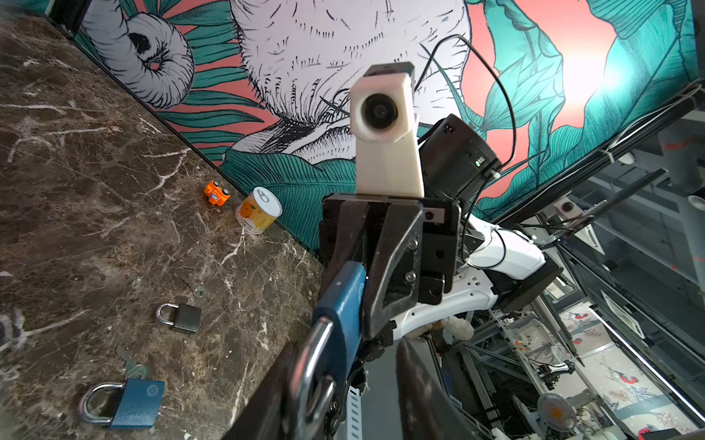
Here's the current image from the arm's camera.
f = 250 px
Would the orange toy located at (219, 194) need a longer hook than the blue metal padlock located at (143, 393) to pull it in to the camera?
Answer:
Yes.
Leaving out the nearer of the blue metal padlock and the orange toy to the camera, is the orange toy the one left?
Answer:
Yes.
